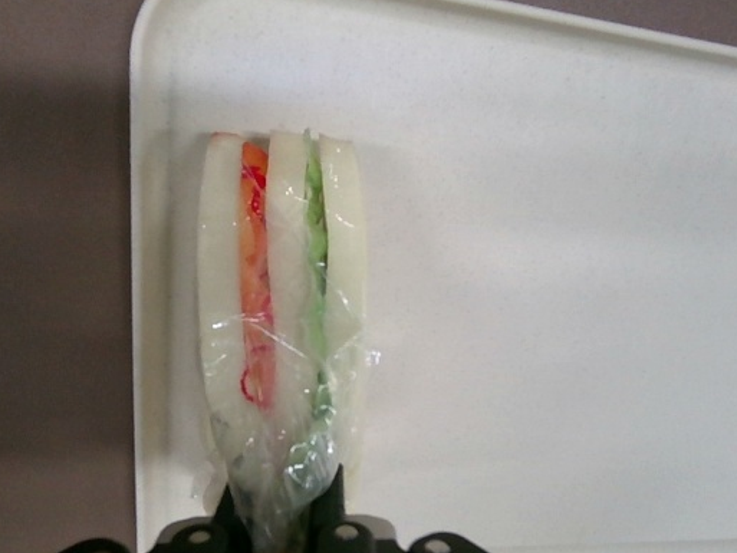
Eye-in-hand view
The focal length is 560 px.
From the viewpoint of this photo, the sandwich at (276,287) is 5.9 inches away.
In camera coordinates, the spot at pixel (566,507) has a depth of 11.4 inches.
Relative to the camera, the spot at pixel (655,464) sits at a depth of 11.4 inches.
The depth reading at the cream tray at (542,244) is 9.2 inches.
